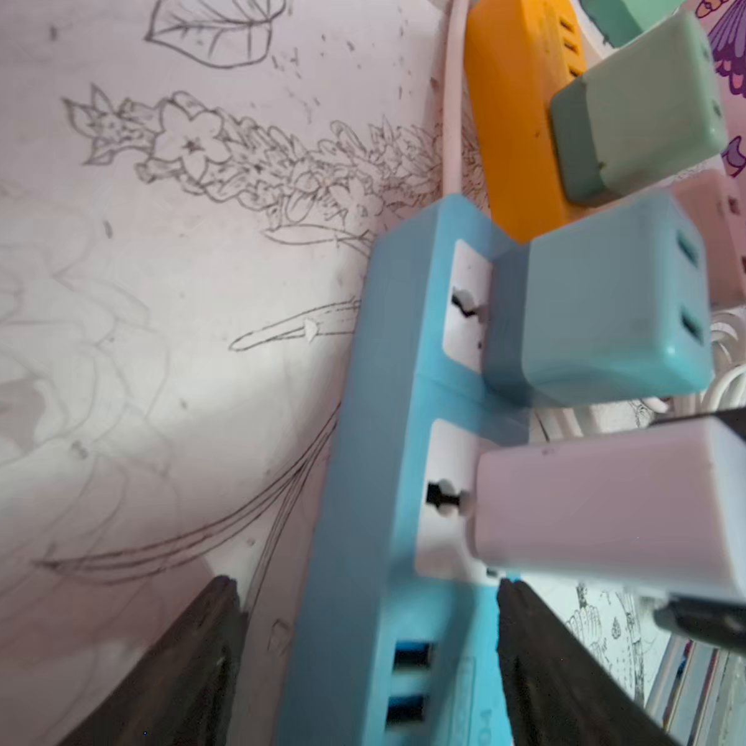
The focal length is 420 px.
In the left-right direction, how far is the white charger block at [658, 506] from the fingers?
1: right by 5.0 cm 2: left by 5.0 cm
1

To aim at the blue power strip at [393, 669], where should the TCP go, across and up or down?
Right by 0.4 cm and down by 0.1 cm

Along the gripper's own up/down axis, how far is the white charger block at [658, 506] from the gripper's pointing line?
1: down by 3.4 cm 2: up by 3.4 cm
2

